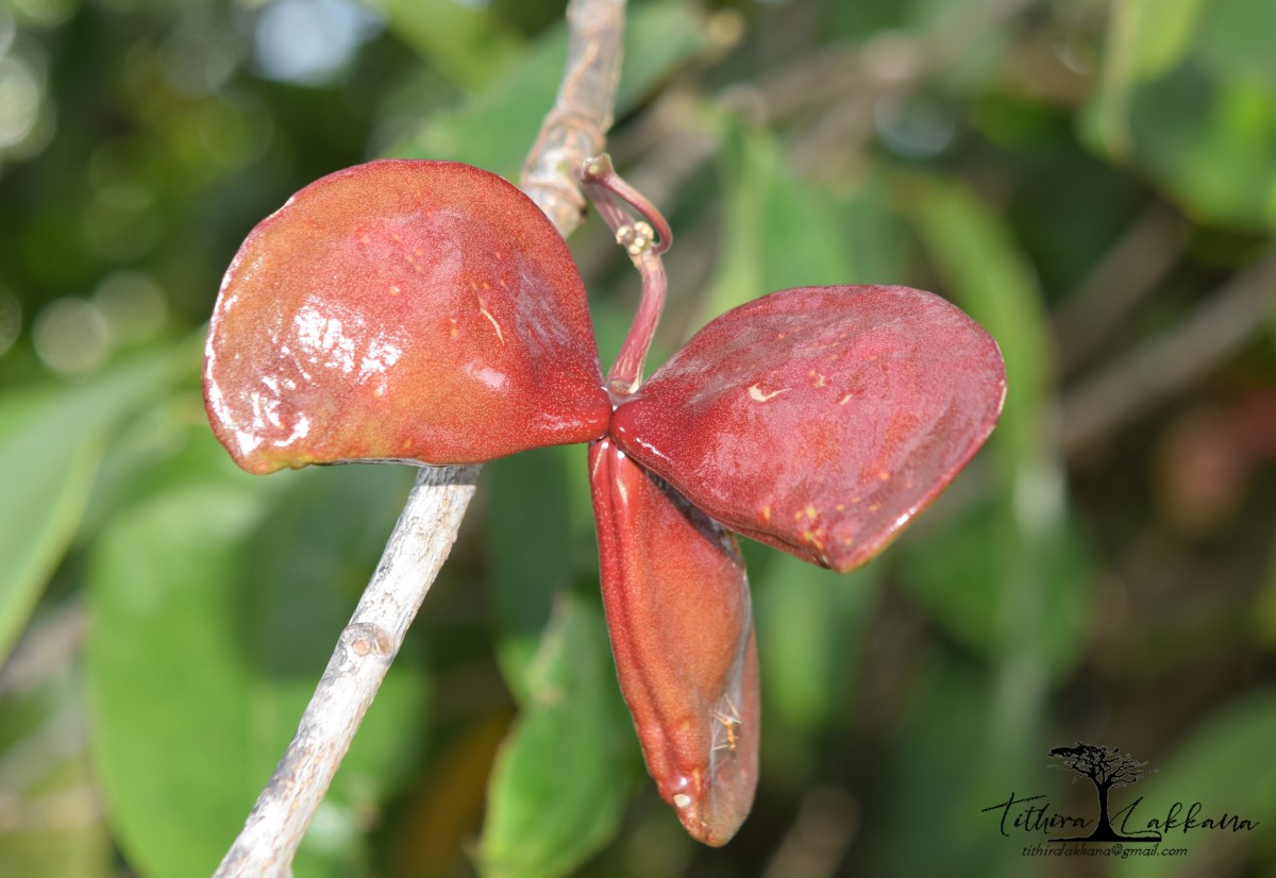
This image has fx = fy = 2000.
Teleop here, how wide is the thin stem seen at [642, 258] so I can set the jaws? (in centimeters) About 0.3 cm.
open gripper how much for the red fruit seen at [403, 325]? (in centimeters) roughly 2.2 cm
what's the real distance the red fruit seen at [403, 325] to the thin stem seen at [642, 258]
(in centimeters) Around 2.1 cm.
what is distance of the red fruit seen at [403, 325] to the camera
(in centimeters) About 14.8 cm from the camera.
